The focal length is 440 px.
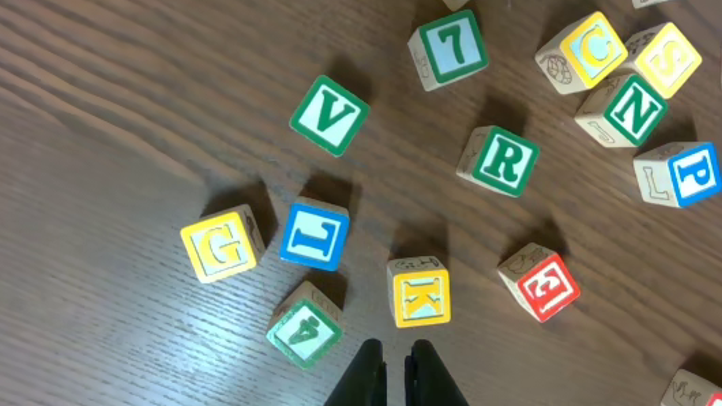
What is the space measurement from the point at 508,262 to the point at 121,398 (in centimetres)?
24.1

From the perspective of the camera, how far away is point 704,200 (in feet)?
0.888

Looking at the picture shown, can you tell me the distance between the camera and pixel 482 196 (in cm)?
26.1

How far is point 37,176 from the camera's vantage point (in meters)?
0.246

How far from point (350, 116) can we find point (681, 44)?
0.184 m

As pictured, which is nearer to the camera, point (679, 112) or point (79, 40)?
point (79, 40)

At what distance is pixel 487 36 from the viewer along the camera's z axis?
0.250 meters

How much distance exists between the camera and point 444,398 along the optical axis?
69 mm

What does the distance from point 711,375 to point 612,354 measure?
8.0 centimetres

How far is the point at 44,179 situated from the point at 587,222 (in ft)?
1.024

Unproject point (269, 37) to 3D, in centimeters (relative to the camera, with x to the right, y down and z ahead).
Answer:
(-4.9, -8.9, 24.4)

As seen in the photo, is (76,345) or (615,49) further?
(76,345)

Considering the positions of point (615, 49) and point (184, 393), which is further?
point (184, 393)

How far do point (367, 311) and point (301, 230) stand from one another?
73mm

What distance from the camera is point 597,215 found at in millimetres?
267

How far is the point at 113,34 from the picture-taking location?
0.786 ft

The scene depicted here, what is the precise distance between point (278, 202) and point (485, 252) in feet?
0.416

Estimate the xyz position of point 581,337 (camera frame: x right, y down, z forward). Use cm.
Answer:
(14.4, 8.8, 27.7)

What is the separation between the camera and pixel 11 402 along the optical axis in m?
0.260

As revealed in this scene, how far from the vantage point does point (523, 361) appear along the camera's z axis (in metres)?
0.277

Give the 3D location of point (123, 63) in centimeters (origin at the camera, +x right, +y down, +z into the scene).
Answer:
(-12.4, -7.3, 24.1)
